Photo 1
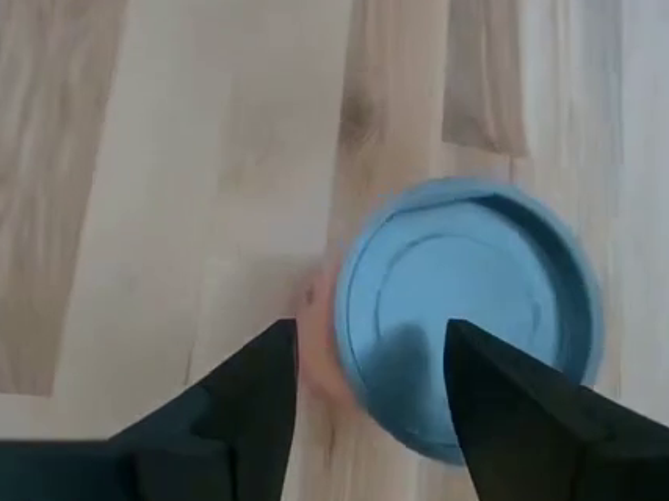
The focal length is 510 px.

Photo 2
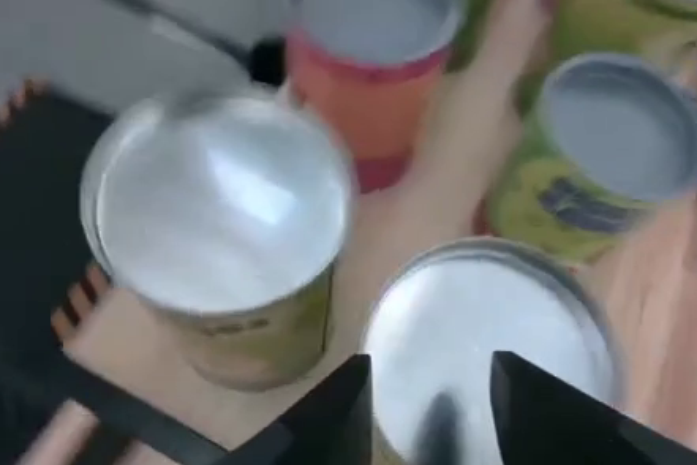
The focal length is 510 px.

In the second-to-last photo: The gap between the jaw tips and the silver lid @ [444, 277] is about 3.8 centimeters.
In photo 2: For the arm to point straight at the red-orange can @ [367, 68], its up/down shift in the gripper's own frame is 6.9 centimeters up.
